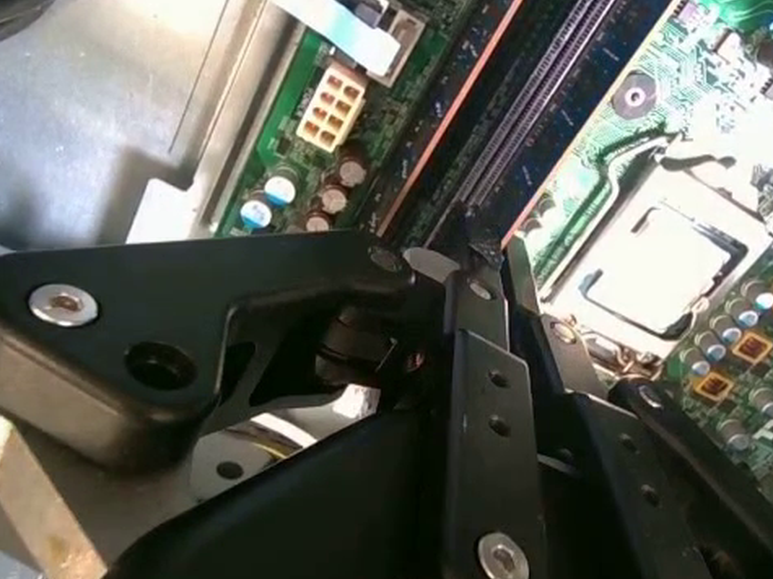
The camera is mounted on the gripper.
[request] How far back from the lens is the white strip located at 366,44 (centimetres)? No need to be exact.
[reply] Around 14 cm.
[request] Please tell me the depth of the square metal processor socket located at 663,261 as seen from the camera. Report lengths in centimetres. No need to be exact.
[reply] The depth is 19 cm.
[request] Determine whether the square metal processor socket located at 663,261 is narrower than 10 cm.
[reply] yes
